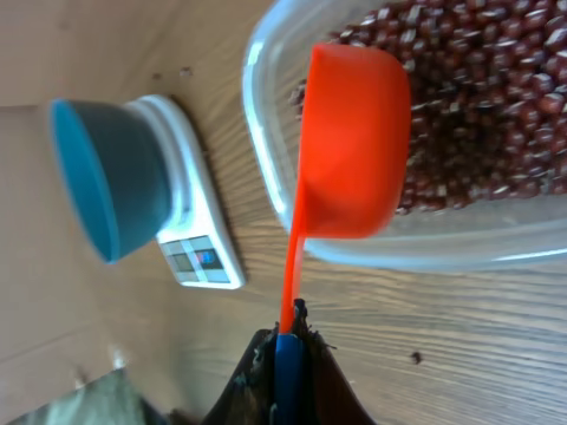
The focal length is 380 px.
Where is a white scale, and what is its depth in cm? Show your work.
Position in the image: (193, 236)
Opposite edges: (146, 95), (210, 287)
Size in the image = √((210 - 146)² + (287 - 95)²) = 202 px
Physical size ≈ 21.5 cm
Depth = focal length × physical size / size in the image = 380 × 21.5 / 202 = 40.4 cm
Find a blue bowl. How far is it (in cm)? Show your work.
Position in the image: (106, 143)
Opposite edges: (89, 101), (141, 246)
Size in the image = √((141 - 89)² + (246 - 101)²) = 154 px
Physical size ≈ 13.9 cm
Depth = focal length × physical size / size in the image = 380 × 13.9 / 154 = 34.3 cm
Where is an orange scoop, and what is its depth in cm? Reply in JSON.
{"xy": [356, 111], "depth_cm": 10.1}
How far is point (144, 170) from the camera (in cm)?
34.3
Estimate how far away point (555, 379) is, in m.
0.188
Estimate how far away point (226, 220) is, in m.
0.393
